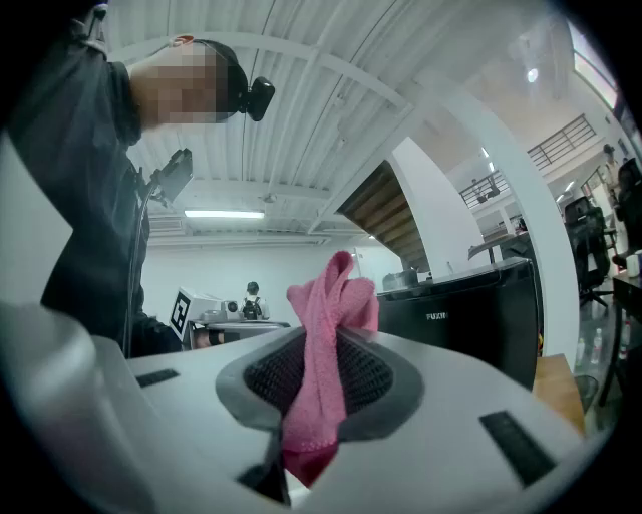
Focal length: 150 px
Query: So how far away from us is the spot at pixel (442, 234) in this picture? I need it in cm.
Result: Looks like 140.8 centimeters.
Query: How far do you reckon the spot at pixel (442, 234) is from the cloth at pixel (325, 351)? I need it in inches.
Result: roughly 76.3 inches
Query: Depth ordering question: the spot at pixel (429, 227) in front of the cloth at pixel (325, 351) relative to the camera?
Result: nope
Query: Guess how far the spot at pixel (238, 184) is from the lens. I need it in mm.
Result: The camera is 1950 millimeters from the spot at pixel (238, 184).
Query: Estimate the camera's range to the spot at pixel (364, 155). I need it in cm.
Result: 164.9 centimeters, roughly.
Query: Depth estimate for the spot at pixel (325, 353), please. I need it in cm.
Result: Approximately 9.7 centimeters.
